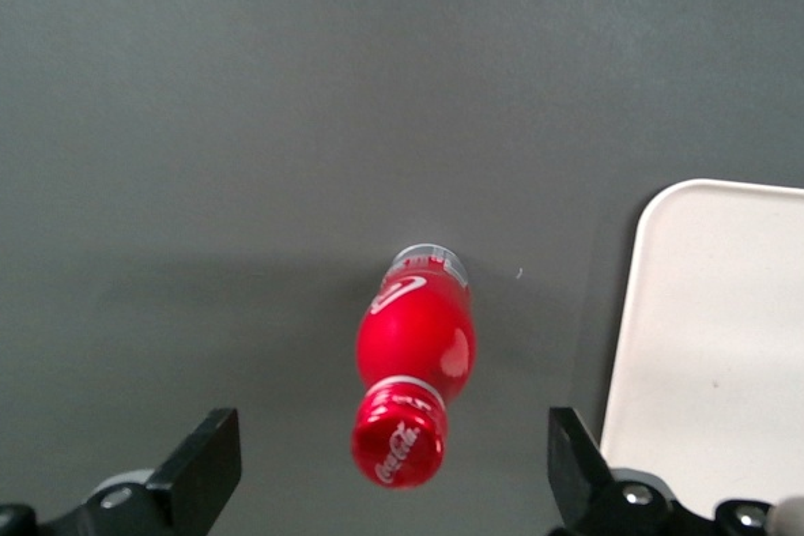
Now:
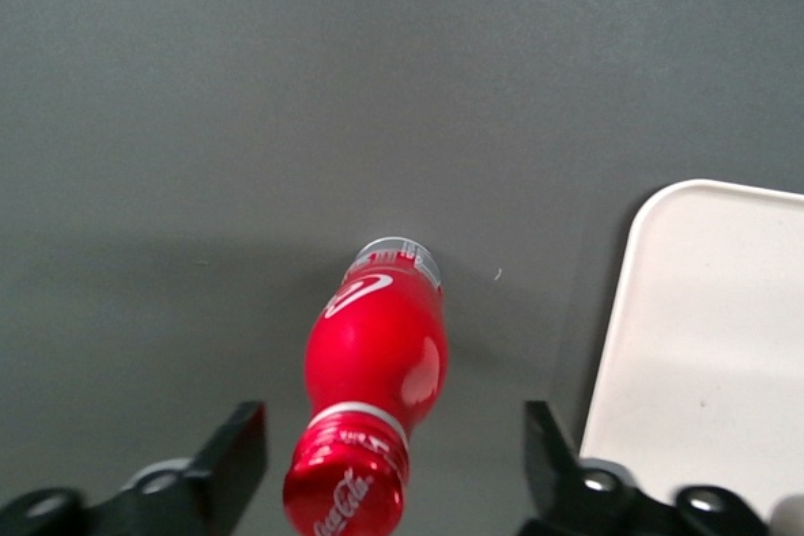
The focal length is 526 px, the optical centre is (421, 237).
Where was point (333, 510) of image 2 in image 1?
[390, 455]
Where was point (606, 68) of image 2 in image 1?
[607, 84]
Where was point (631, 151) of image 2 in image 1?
[635, 157]
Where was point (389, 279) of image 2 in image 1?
[423, 280]
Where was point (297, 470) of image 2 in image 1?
[360, 425]
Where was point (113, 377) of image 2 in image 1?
[184, 377]
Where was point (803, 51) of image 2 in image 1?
[789, 57]
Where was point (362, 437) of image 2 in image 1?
[409, 399]
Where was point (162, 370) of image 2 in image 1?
[226, 370]
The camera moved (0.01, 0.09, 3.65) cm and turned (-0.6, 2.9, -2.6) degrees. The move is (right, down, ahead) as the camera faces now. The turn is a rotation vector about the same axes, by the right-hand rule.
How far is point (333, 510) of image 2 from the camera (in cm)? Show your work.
In image 1: (390, 455)
Lens distortion: small
Without the rotation = (390, 455) rotated by (0.6, -2.9, 2.6) degrees = (354, 447)
Disparity in y = 447 − 510 = -63 px
Pixels from centre = 447 − 237 = 210 px
Depth = (focal length × move down − pixels from centre × move ahead) / disparity = (526 × 0.09 − 210 × 3.65) / (-63) = (47.34 − 766.5) / (-63) = -719.16 / (-63) = 11.4 cm
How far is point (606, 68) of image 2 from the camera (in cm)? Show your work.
In image 1: (607, 84)
Lens distortion: small
Without the rotation = (607, 84) rotated by (0.6, -2.9, 2.6) degrees = (585, 89)
Disparity in x = 585 − 606 = -21 px
Pixels from centre = 585 − 421 = 164 px
Depth = (focal length × move right − pixels from centre × move ahead) / disparity = (526 × 0.01 − 164 × 3.65) / (-21) = (5.26 − 598.6) / (-21) = -593.34 / (-21) = 28.3 cm
